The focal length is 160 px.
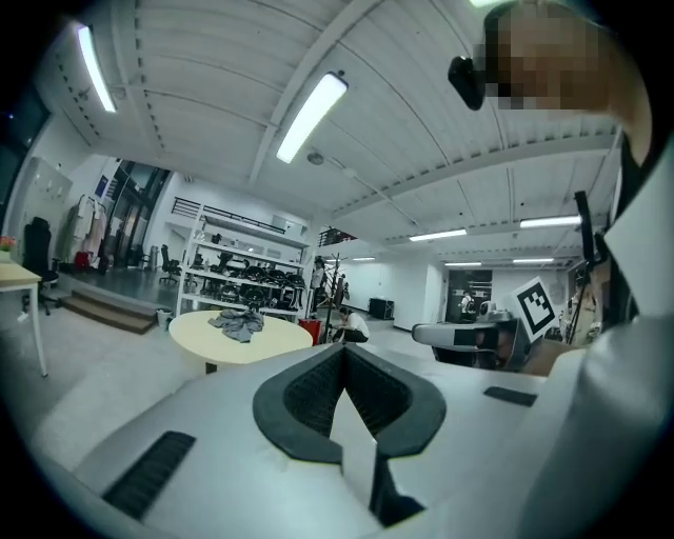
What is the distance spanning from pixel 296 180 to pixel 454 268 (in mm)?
6501

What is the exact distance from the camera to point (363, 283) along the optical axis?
6819mm

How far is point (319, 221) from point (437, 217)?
8.553 ft

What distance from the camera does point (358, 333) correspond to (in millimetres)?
2977

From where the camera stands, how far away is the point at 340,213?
3.477 metres

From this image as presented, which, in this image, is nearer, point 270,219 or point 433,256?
point 433,256

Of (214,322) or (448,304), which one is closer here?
(214,322)

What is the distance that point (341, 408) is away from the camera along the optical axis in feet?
4.160

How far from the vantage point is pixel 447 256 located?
16.836ft

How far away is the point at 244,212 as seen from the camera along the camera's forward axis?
7.105 metres

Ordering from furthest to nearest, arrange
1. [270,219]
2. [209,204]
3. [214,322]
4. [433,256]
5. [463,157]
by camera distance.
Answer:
[270,219]
[209,204]
[433,256]
[463,157]
[214,322]

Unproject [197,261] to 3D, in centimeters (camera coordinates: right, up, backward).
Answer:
(-227.9, 11.7, -202.9)

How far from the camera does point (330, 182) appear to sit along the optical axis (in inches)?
102.13

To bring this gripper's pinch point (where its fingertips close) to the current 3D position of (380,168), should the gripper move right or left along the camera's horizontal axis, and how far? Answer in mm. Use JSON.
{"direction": "right", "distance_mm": 581}

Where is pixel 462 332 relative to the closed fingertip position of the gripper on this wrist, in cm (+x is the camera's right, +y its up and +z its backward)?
(13.5, -2.1, -4.1)

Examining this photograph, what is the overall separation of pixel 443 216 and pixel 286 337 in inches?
138.05

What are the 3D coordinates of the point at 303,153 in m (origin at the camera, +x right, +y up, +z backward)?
(-0.525, 1.663, -1.951)

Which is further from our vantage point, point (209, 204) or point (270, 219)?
point (270, 219)

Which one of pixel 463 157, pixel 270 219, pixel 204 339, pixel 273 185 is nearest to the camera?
pixel 204 339

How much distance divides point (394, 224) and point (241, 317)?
148.40 inches

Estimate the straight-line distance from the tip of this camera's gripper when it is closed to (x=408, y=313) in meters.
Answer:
5.762

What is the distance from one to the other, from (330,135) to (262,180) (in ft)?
5.810

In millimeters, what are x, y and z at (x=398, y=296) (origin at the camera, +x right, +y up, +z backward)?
(2117, -1002, -5551)

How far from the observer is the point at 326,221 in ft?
12.039

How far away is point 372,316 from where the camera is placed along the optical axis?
573.3cm

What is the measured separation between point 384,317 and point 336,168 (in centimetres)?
479.8

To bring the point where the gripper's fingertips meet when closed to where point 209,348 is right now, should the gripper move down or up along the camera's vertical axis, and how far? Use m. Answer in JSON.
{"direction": "down", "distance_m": 0.344}
